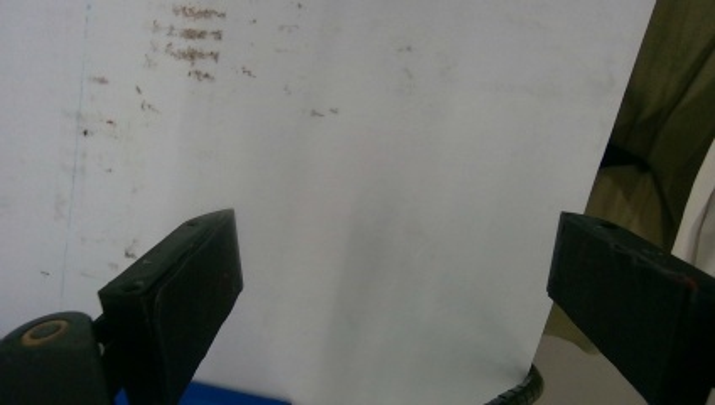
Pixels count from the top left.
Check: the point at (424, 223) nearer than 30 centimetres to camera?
Yes

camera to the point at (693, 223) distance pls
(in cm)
Estimated at 27.8 centimetres.

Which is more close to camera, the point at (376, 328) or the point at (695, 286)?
The point at (695, 286).

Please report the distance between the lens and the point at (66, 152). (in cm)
About 21.6 centimetres from the camera.

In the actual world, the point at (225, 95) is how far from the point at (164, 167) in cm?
The distance is about 5.7 centimetres.

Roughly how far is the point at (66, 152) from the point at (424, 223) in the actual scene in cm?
About 21.6 centimetres apart.

